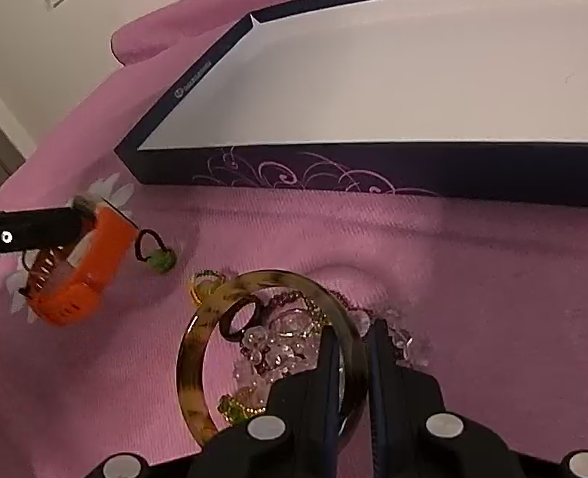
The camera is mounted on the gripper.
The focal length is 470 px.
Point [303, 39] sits 347 millimeters from the camera.
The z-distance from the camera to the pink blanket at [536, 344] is 126 millimeters.
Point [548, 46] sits 213 millimeters from the camera.
